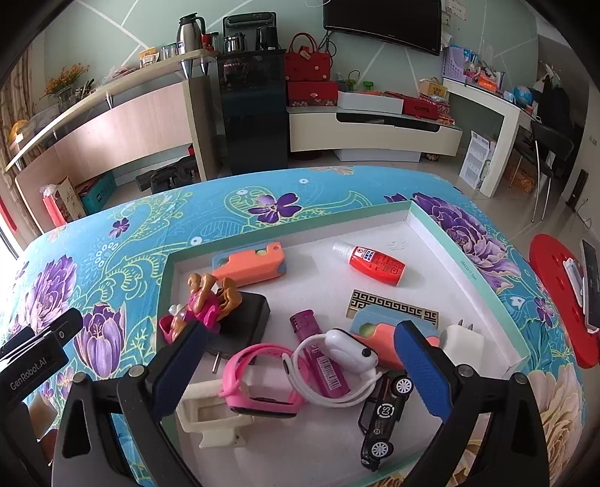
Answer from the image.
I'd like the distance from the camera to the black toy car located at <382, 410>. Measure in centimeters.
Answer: roughly 11.2 cm
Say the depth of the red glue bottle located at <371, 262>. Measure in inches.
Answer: roughly 8.1 in
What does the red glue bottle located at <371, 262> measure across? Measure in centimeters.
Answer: roughly 2.4 cm
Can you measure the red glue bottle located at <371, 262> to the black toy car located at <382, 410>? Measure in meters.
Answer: roughly 0.131 m
